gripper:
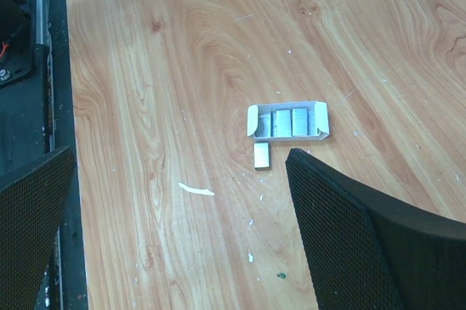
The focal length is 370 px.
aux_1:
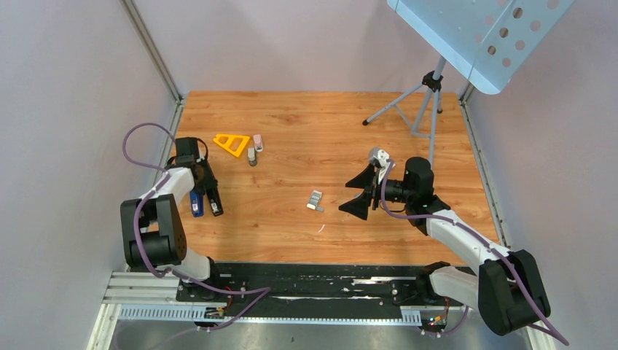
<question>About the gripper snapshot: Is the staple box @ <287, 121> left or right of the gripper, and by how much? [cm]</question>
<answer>9 centimetres right</answer>
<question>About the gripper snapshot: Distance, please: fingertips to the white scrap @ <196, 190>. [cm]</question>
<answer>17 centimetres</answer>
